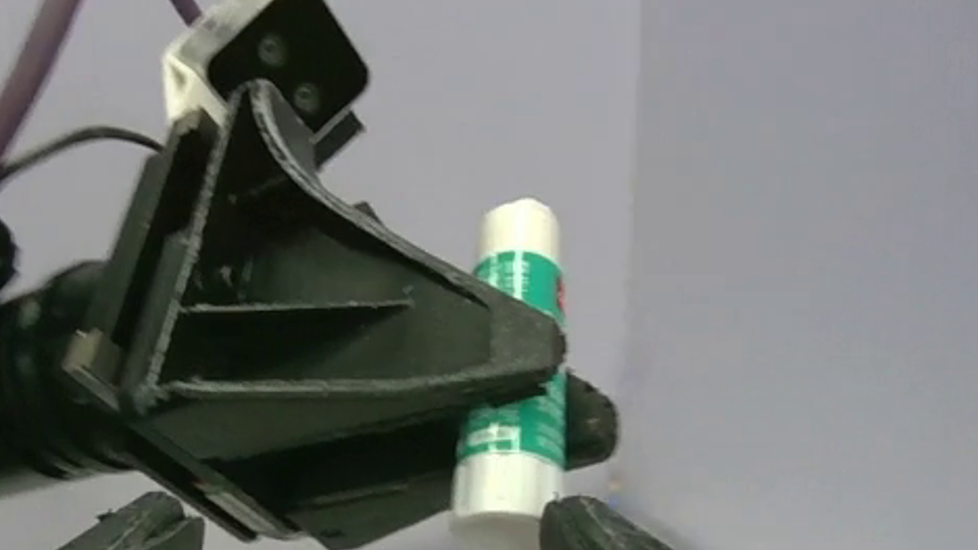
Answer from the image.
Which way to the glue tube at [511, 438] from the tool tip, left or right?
The answer is right.

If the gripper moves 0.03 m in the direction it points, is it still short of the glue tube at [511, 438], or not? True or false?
false

